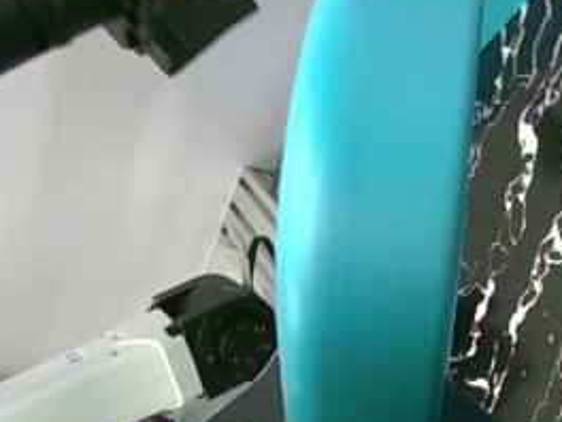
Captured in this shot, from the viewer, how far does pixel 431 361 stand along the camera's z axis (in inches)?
2.34

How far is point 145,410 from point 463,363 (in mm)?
211

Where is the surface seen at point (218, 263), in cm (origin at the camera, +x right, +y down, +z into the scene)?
(-6.7, 5.7, 92.2)

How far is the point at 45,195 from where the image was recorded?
84.6cm

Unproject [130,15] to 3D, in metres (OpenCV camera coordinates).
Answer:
(-0.091, -0.119, 0.524)

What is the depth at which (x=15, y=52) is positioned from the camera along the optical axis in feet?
1.614

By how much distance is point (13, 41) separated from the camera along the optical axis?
1.598 feet

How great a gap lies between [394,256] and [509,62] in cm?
52.5

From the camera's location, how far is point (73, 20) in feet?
1.650

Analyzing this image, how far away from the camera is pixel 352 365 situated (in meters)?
0.060

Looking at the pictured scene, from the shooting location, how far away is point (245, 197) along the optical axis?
888 millimetres

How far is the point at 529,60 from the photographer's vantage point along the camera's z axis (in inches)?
20.96

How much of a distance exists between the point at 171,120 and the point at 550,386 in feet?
1.658

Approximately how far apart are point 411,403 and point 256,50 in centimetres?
80.6

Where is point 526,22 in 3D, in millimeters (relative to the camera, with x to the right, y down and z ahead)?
(163, -125, 541)

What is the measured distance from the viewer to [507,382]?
49.8 cm
